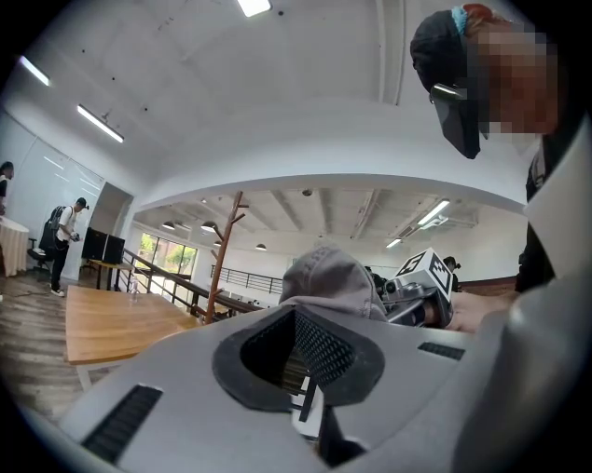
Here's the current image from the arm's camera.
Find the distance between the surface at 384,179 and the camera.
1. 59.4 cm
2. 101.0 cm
2
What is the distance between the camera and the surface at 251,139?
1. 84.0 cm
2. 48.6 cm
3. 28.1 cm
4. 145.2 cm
4
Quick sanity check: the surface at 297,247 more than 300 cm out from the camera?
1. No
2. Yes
2
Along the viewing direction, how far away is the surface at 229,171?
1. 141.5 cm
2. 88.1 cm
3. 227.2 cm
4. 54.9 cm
1
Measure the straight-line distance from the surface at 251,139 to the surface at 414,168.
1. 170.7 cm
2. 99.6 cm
1
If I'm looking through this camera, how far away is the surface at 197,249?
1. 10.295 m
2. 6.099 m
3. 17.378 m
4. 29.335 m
2
